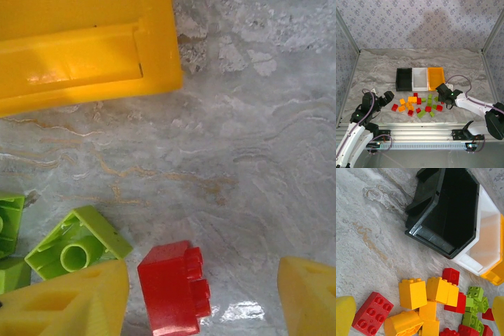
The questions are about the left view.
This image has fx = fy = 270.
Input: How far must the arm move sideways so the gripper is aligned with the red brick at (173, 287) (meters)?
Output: Around 0.012 meters left.
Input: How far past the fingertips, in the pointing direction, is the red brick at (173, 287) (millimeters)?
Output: Around 11 millimeters to go.
